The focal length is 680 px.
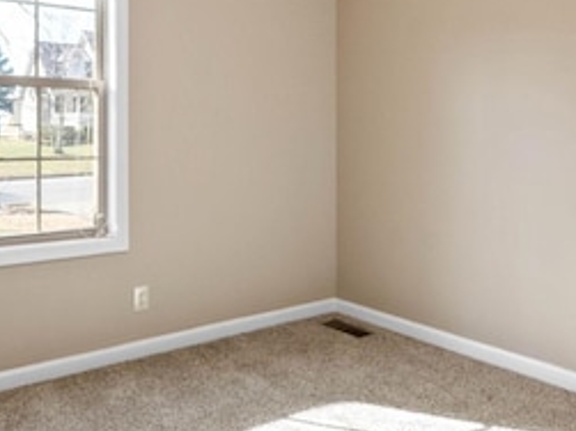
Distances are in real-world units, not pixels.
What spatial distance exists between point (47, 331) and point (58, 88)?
1175 mm

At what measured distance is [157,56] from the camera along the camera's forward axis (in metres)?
3.56

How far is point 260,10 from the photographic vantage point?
3.91 m

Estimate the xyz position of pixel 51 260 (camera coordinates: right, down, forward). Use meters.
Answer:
(-1.13, 0.20, 3.35)

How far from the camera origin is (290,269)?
14.0 ft

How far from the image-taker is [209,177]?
3.86 m

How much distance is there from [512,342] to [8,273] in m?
2.45

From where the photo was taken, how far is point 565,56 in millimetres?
3049

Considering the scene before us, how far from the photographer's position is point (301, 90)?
417cm

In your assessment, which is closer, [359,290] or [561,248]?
[561,248]

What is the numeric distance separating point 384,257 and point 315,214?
0.53m

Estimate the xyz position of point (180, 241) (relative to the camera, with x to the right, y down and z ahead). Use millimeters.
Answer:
(-583, 127, 3783)

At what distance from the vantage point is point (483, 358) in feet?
11.8

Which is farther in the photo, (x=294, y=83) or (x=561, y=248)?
(x=294, y=83)

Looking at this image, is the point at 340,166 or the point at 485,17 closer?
the point at 485,17

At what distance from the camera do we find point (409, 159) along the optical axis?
390 centimetres

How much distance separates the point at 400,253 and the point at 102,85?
6.32 feet

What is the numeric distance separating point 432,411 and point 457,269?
2.98ft

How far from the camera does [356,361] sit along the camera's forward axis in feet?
11.9

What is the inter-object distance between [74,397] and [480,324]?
201 centimetres

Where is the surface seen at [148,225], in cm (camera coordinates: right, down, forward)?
(-73, 4, 366)
